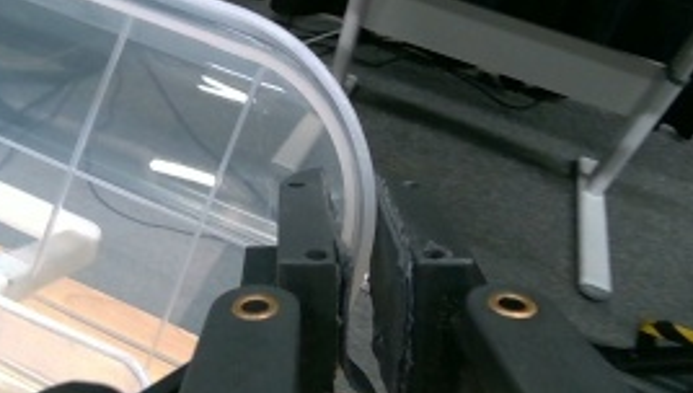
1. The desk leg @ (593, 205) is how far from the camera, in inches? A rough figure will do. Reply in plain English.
The range from the camera to the desk leg @ (593, 205) is 60 inches.
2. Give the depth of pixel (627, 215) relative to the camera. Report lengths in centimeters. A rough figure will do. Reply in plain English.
Pixel (627, 215) sits 158 centimeters from the camera.
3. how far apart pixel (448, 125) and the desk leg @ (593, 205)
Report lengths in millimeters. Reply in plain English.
Pixel (448, 125) and the desk leg @ (593, 205) sit about 447 millimeters from each other.
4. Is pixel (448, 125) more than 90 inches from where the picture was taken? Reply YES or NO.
NO.
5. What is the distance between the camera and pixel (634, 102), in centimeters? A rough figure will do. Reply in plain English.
The range from the camera to pixel (634, 102) is 141 centimeters.
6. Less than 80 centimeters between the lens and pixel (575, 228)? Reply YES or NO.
NO.
